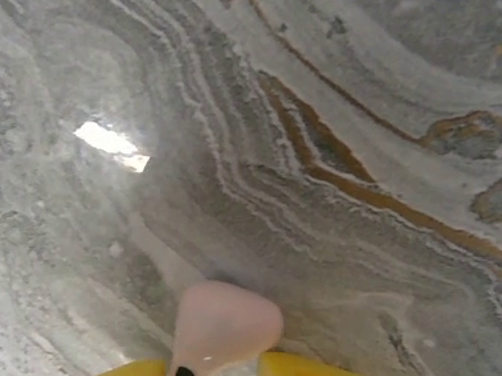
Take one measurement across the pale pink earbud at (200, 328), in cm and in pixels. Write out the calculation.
Real size ≈ 1.3 cm
Endpoints: (180, 304), (230, 363)
Apparent size = √((230 - 180)² + (363 - 304)²) = 77 px
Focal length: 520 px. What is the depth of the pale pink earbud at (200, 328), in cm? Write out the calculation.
Distance = focal length · real size / apparent size = 520 · 1.3 / 77 = 8.8 cm
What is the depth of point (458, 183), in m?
0.070
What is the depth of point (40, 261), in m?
0.094
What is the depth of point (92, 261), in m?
0.091
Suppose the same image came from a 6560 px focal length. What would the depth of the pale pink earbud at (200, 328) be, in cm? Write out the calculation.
Distance = focal length · real size / apparent size = 6560 · 1.3 / 77 = 110.8 cm
